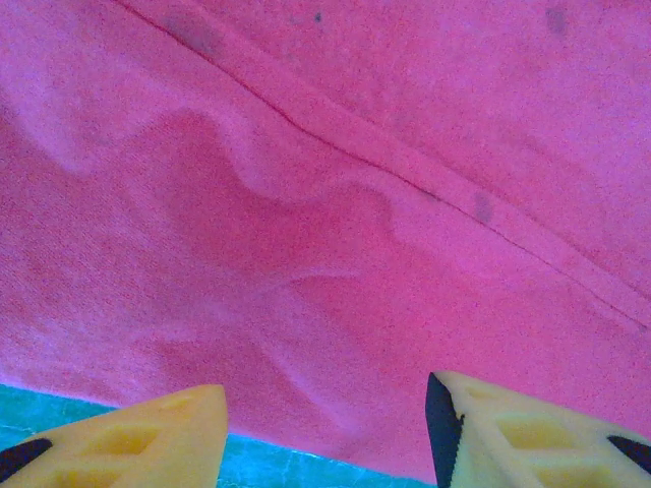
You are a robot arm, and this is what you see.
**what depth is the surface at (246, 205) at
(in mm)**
about 127 millimetres

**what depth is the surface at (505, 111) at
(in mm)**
about 146 millimetres

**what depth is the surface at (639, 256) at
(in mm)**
about 179 millimetres

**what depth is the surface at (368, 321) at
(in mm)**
about 147 millimetres

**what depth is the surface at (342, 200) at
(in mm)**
about 135 millimetres

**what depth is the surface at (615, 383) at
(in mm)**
about 189 millimetres

